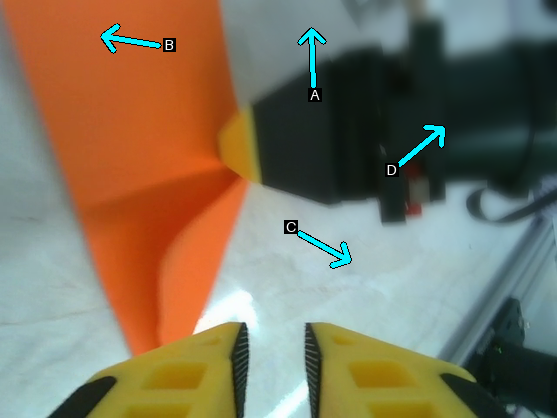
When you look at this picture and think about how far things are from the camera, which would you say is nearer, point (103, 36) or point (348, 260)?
point (103, 36)
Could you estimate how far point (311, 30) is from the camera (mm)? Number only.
224
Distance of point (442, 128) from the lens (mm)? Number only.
108
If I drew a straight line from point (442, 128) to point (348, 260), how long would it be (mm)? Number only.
154
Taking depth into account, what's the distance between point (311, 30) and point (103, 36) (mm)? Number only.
133
